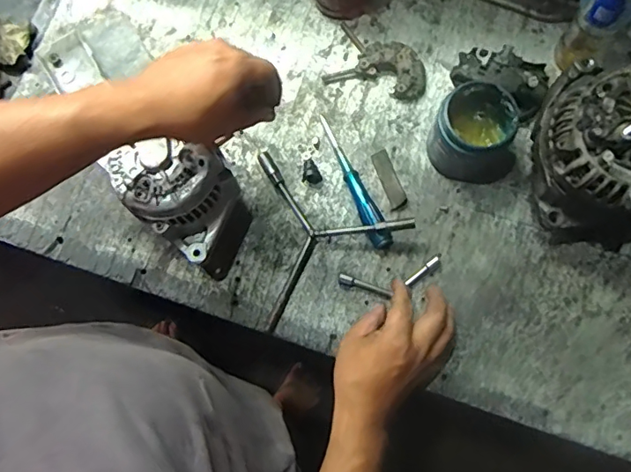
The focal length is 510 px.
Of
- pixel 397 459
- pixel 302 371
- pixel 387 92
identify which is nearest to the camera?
pixel 387 92

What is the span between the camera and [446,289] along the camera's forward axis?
0.660 m

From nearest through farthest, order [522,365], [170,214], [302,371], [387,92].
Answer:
1. [170,214]
2. [522,365]
3. [387,92]
4. [302,371]

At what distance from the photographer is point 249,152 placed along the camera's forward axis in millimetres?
705

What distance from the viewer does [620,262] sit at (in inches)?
26.04

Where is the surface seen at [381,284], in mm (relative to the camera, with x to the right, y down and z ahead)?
(84, 63, 659)

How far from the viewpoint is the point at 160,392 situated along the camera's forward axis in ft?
1.304

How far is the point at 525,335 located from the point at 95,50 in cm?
71.3

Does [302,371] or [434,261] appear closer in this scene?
[434,261]

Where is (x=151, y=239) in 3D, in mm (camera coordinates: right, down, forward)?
(-218, 4, 680)

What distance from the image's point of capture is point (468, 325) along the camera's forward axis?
2.130 feet

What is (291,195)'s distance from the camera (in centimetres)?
68.2

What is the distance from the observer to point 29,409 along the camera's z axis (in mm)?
331

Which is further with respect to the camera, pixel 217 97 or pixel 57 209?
pixel 57 209

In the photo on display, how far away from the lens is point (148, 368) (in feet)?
1.383

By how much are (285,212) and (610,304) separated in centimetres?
43.2

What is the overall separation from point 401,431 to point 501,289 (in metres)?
1.564

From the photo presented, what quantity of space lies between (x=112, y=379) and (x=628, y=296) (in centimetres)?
61.1

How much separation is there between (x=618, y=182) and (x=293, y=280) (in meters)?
0.380

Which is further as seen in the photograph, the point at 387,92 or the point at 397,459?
the point at 397,459

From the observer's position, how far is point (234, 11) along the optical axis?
76.2 centimetres

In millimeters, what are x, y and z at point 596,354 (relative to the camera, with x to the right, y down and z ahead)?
(349, 147, 637)

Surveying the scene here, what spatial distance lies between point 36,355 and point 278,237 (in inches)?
13.45
